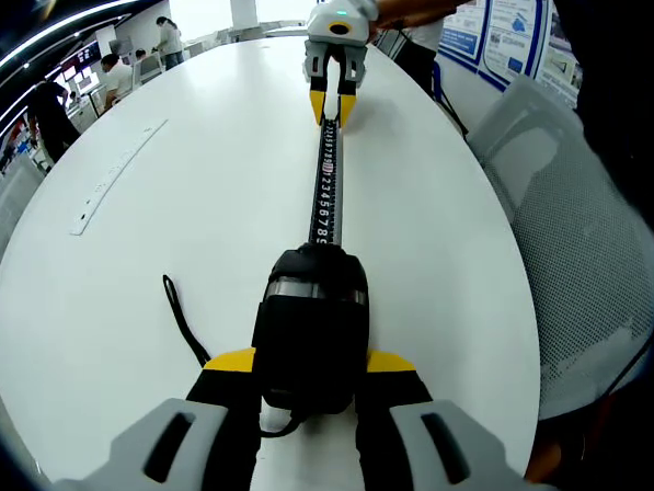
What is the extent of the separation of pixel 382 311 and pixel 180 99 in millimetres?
724

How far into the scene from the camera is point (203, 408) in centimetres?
5.7

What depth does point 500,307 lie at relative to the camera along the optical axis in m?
0.175

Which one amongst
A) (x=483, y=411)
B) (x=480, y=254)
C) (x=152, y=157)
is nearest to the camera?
(x=483, y=411)

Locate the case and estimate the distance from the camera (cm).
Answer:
[310, 327], 9.6 cm

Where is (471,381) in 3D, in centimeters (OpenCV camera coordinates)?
(12.0, 11.0, 14.0)

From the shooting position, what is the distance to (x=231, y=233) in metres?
0.214

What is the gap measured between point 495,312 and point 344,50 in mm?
364

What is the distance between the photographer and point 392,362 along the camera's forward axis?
0.312ft

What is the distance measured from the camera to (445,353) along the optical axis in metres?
0.156

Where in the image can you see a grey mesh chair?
[575,231]

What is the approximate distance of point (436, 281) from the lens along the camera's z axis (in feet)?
0.628

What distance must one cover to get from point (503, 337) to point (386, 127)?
0.334 m

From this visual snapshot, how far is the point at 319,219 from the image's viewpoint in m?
0.212

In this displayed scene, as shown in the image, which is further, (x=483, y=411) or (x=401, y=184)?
(x=401, y=184)

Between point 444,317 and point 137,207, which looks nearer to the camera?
point 444,317

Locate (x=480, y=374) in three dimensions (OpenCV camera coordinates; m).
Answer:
(0.131, 0.106, 0.143)

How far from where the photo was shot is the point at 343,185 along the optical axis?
253 millimetres

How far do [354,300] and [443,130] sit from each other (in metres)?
0.392
